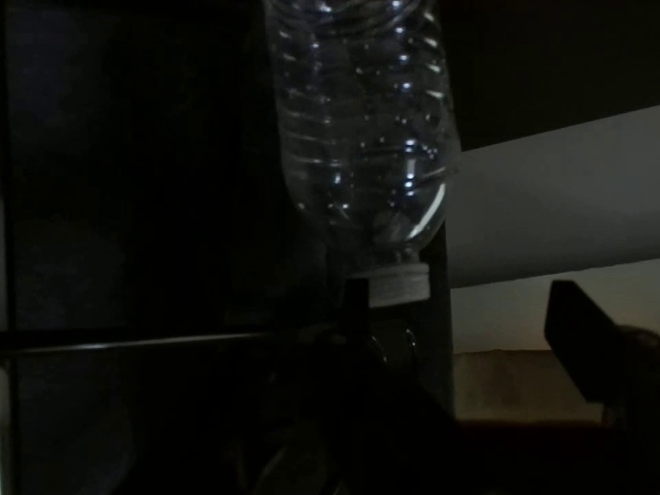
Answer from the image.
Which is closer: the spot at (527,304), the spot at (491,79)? the spot at (491,79)
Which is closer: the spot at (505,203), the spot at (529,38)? the spot at (529,38)
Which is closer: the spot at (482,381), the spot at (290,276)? the spot at (290,276)
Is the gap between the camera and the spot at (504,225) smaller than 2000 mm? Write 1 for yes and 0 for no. 1
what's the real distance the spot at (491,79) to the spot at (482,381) 412 mm
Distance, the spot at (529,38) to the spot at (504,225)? 460 mm
